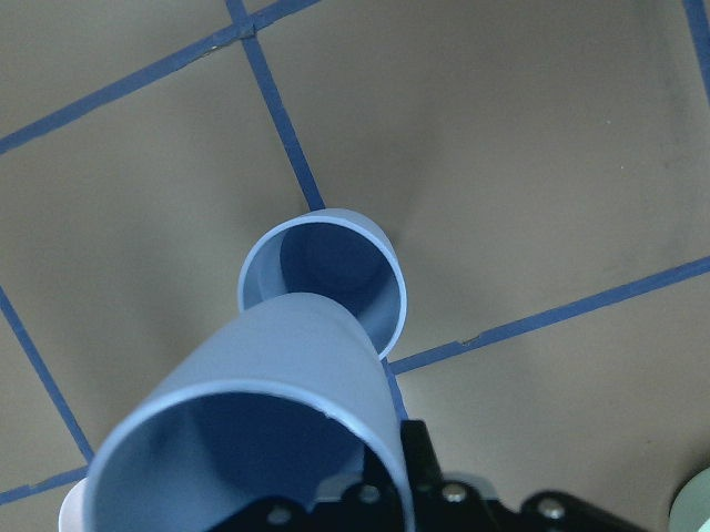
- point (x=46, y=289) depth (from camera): 366 millimeters.
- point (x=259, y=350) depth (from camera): 138 millimeters.
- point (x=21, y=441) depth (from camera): 400 millimeters.
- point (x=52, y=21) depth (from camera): 321 millimeters.
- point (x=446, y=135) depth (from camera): 315 millimeters.
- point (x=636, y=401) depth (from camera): 344 millimeters.
